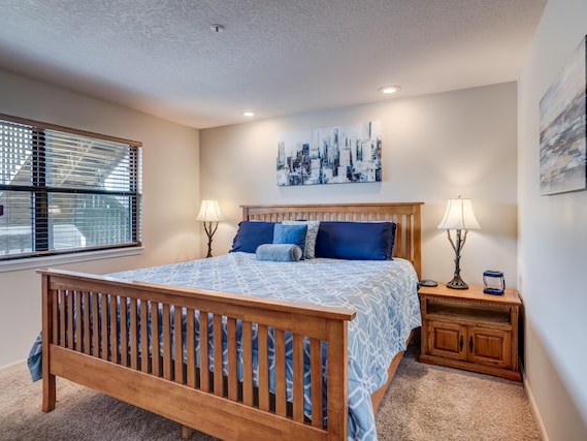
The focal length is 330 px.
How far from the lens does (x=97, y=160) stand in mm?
3358

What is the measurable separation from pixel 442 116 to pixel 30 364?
3744 mm

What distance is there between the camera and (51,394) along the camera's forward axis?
2107 mm

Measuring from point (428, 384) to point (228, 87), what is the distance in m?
2.90

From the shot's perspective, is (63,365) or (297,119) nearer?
(63,365)

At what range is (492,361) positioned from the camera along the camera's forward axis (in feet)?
8.16

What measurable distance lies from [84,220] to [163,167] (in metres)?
1.09

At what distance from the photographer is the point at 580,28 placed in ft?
4.14

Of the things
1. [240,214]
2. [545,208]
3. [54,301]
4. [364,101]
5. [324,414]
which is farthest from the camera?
[240,214]

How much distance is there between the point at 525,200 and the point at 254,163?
9.37 ft

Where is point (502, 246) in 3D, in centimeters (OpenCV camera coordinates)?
(185, 23, 291)

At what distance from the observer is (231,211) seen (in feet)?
14.2

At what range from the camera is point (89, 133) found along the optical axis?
3.23 m

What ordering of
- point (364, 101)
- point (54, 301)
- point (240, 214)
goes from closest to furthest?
point (54, 301), point (364, 101), point (240, 214)

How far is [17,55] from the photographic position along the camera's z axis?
7.87 ft

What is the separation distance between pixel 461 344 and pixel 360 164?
189 centimetres

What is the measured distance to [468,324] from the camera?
2.56 meters

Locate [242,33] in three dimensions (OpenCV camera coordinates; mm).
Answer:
(-315, -1169, 2096)

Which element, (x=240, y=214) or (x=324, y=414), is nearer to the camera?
(x=324, y=414)

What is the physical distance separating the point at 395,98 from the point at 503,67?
0.96m

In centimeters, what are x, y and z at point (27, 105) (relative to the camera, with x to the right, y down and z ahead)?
(-218, -94, 279)

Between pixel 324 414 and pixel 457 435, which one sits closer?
pixel 324 414

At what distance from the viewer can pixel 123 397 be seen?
181 centimetres
